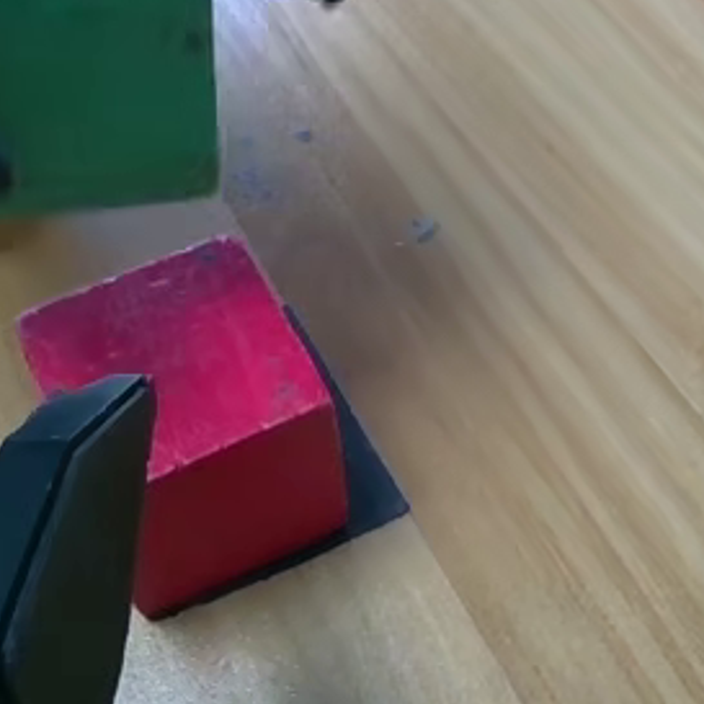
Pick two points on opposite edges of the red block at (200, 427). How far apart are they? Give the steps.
Actual size ≈ 5.4 cm
Edges: (130, 271), (262, 565)
Size in the image = sqrt((262 - 130)^2 + (565 - 271)^2) = 322 px
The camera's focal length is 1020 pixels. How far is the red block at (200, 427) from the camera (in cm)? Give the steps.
Distance from the camera = focal length * actual size / size in the image = 1020 * 5.4 / 322 = 17.1 cm
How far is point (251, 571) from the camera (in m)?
0.175
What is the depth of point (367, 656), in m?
0.165
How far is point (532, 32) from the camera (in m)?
0.262
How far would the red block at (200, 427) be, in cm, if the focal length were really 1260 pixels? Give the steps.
Distance from the camera = focal length * actual size / size in the image = 1260 * 5.4 / 322 = 21.1 cm
